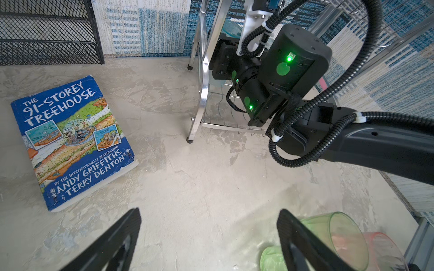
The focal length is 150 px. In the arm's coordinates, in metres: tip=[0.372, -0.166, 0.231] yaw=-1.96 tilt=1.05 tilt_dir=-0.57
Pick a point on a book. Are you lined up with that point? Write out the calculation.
Book: pixel (70, 140)
Going straight down, the gripper lands at: (171, 228)
Gap right in the image ~ -0.185 m
Gap up in the image ~ 0.120 m
Image right, in the arm's axes = (cos(yaw), sin(yaw)) = (cos(-1.96), sin(-1.96)) = (-0.379, -0.925)
Image up, in the arm's axes = (-sin(yaw), cos(yaw)) = (0.925, -0.379)
Move = gap right * image right + gap up * image up = -0.185 * (-0.379, -0.925) + 0.120 * (0.925, -0.379) = (0.181, 0.126) m
Goal = tip + move = (0.372, -0.166) + (0.181, 0.126) = (0.553, -0.040) m
Distance to move = sqrt(0.181**2 + 0.126**2) = 0.221 m
Lined up (within 0.02 m)? 0.221 >= 0.02, so no
